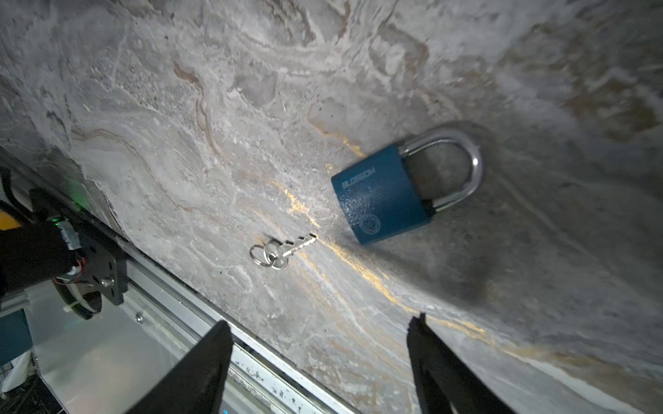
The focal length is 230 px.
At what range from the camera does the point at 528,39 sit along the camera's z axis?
0.084m

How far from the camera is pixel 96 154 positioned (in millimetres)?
234

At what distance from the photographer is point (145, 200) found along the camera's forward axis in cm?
21.4

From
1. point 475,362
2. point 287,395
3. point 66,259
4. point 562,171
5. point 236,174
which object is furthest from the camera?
point 66,259

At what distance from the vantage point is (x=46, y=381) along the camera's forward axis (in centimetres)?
54.5

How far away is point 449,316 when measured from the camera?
11.8 cm

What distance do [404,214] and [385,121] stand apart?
0.139 ft

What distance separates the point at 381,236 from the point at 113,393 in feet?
1.645

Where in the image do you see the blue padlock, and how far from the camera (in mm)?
(387, 193), 104 mm

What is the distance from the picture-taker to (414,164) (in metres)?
0.110

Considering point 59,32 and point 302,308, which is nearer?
point 302,308

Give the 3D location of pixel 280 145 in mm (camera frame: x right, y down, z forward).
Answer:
(-24, -31, 139)

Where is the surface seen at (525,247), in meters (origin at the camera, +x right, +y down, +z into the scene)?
(0.087, 0.018, 0.098)

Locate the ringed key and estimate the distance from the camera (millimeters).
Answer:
(283, 247), 154 millimeters

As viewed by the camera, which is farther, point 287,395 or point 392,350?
point 287,395

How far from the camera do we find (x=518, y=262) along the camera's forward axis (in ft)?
0.327

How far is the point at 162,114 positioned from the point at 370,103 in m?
0.161

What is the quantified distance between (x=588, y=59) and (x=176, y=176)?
23.4cm

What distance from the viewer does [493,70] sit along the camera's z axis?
90mm
